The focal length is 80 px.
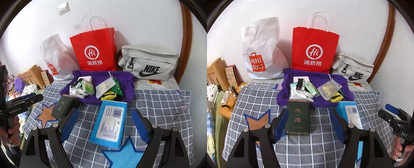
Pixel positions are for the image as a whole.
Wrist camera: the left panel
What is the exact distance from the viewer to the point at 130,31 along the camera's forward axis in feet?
1.19

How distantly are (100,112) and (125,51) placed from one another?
316 mm

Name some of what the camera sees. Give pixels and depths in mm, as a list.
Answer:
- grey Nike pouch (148, 62): 339 mm
- blue box (110, 122): 225 mm

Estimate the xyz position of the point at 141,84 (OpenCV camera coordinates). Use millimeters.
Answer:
(189, -16, 388)

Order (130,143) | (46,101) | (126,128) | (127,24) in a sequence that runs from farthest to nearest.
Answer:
1. (46,101)
2. (127,24)
3. (126,128)
4. (130,143)

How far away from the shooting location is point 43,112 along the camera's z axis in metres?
0.35

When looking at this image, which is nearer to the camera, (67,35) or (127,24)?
(127,24)

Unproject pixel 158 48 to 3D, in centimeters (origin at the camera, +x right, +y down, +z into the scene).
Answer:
(30.9, -22.9, 34.1)

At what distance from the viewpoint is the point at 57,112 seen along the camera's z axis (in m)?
0.27

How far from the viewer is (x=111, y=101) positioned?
0.28 meters

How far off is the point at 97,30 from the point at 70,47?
1.009ft

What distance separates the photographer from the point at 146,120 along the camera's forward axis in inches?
3.09

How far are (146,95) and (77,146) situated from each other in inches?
14.26

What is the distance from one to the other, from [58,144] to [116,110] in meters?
0.22

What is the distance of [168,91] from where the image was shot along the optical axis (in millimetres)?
320

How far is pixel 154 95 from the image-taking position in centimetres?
32.9

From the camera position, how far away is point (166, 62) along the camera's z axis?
31.3 cm

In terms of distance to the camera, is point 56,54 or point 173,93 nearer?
point 173,93
